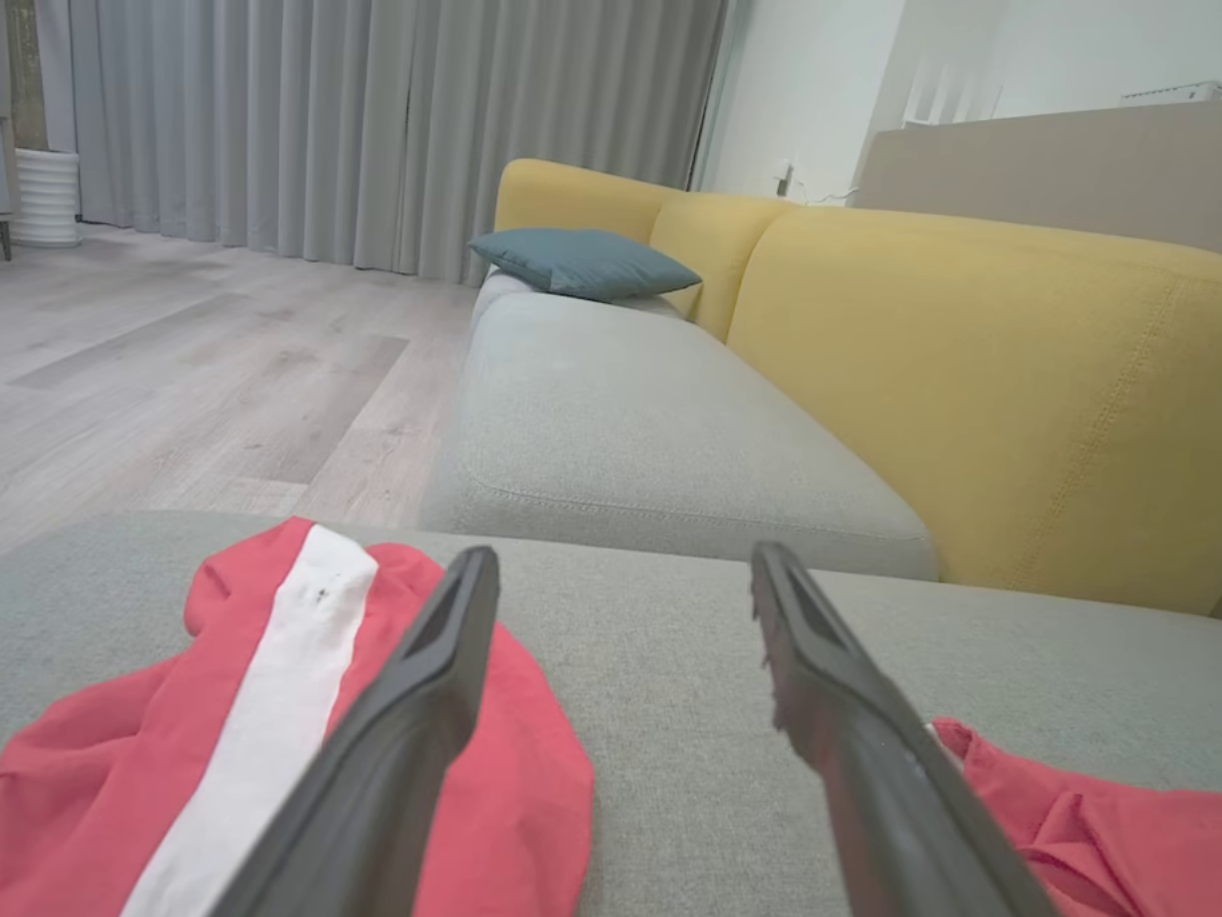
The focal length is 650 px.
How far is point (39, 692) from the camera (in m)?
0.268
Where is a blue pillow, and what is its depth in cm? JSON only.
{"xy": [587, 263], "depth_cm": 164.3}
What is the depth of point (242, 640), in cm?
25.5
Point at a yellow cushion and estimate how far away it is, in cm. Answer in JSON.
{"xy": [1074, 381], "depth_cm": 63.5}
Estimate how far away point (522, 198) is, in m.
2.698
